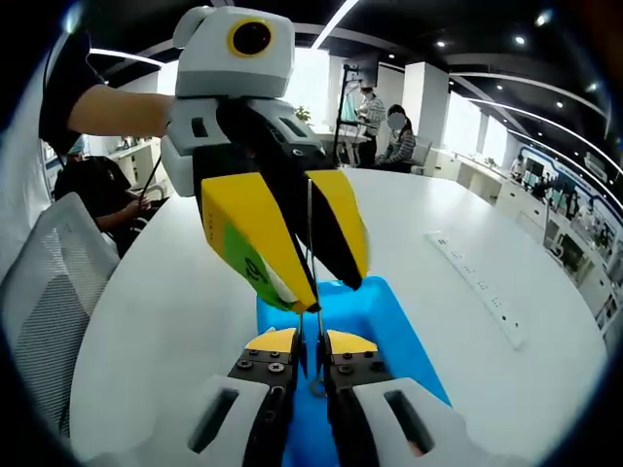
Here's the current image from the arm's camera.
line length the surface at (x=460, y=193) to the surface at (x=240, y=261): 92.9 centimeters
camera-nearest of the surface at (x=460, y=193) and the surface at (x=298, y=161): The surface at (x=298, y=161)
less depth (the surface at (x=240, y=261) vs the surface at (x=422, y=238)): The surface at (x=240, y=261)
which farther the surface at (x=457, y=310) vs the surface at (x=242, y=79): The surface at (x=457, y=310)
depth to the surface at (x=389, y=162): 199.1 centimeters
the surface at (x=457, y=310)–the surface at (x=389, y=162) distance: 209.2 centimeters
